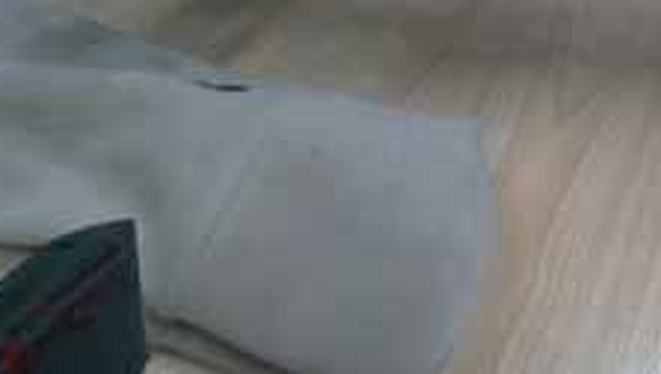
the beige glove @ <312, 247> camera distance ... 14 cm
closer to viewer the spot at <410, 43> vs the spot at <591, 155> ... The spot at <591, 155>
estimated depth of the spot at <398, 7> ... 25 cm
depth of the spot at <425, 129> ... 16 cm
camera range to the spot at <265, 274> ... 14 cm
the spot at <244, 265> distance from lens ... 14 cm
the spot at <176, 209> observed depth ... 15 cm
